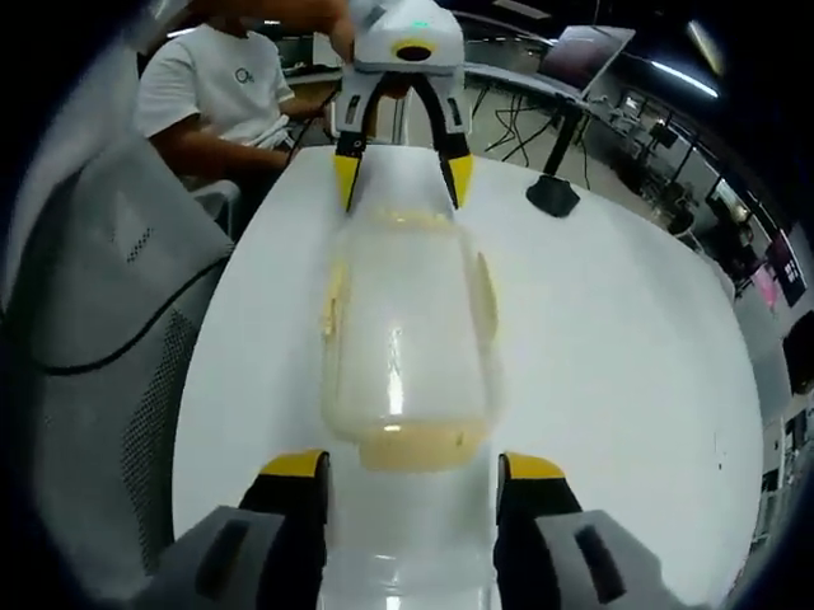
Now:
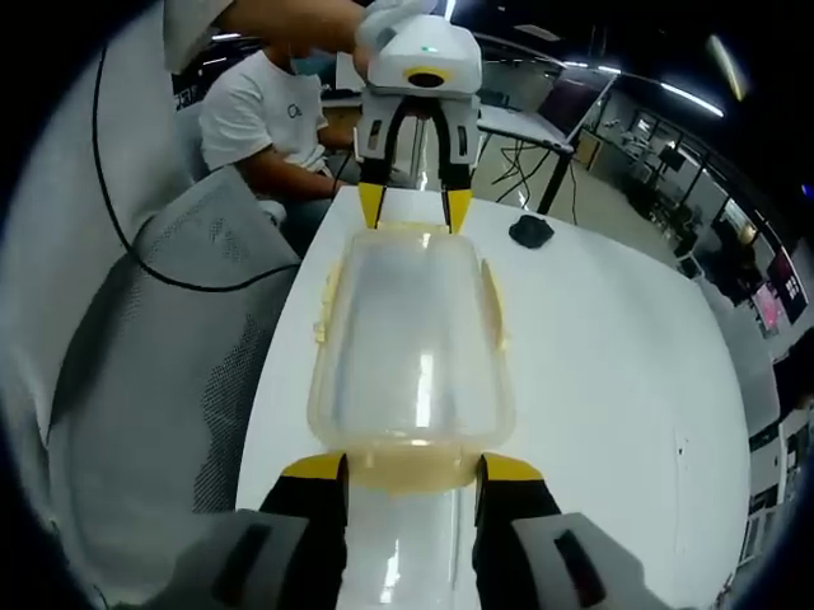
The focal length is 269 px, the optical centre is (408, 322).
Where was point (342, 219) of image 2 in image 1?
[294, 184]
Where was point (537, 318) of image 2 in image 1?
[583, 317]
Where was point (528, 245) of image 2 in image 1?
[551, 212]
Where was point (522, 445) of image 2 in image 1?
hidden
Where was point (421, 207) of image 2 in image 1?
[405, 164]
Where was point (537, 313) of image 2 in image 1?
[581, 309]
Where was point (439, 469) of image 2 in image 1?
moved
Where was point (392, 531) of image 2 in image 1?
out of view
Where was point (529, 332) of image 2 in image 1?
[577, 340]
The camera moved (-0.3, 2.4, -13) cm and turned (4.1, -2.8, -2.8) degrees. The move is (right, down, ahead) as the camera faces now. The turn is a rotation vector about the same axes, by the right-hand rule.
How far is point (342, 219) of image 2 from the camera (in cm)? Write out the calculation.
Match in image 1: (294, 184)
Lens distortion: too large to triangulate
Depth ≈ 40.1 cm
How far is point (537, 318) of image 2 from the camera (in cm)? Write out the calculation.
Match in image 1: (583, 317)
Lens distortion: too large to triangulate
Depth ≈ 32.9 cm
